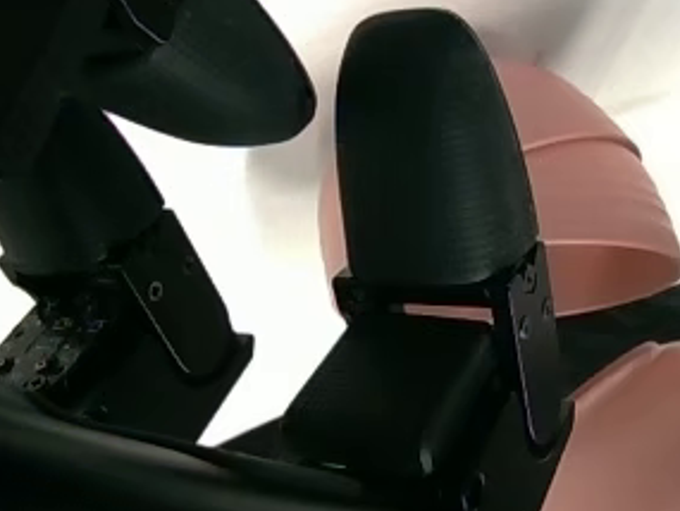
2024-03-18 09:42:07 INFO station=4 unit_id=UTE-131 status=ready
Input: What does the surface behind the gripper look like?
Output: It is a plain, white surface.
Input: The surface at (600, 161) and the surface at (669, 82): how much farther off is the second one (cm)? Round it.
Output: 12 centimeters.
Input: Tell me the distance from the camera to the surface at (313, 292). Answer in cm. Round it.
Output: 49 centimeters.
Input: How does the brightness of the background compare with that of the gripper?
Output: Very bright background, dark gripper.
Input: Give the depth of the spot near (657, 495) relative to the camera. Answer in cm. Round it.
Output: 28 centimeters.
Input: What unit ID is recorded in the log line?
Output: The unit ID recorded is UTE-131.
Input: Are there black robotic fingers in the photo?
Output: Yes, black robotic fingers are in view.
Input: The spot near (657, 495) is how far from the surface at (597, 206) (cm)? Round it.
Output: 9 centimeters.
